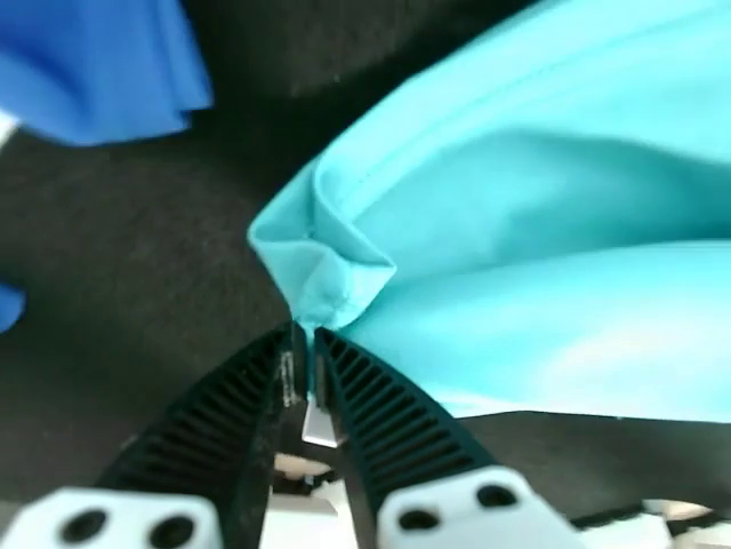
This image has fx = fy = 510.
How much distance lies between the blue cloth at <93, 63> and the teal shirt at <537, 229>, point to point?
14.0 cm.
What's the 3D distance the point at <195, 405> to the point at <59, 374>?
14.8 cm.
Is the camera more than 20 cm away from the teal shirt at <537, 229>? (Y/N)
N.
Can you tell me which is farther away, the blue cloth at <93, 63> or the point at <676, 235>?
The point at <676, 235>.
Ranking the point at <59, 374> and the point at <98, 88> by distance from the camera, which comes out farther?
The point at <59, 374>.
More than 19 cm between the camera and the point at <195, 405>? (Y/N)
N.
